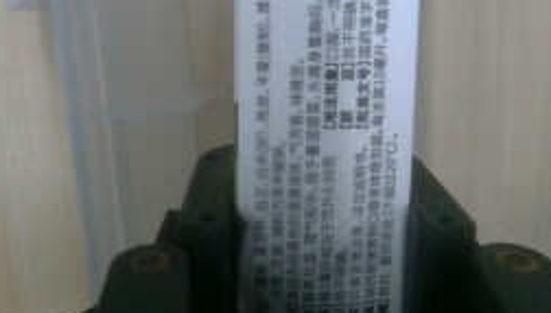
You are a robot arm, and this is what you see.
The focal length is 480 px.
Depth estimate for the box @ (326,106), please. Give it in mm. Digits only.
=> 78
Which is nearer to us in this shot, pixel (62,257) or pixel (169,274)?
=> pixel (169,274)
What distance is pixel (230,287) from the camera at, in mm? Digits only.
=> 79
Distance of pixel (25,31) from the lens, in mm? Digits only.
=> 181
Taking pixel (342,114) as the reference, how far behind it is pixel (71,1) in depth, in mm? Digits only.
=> 101
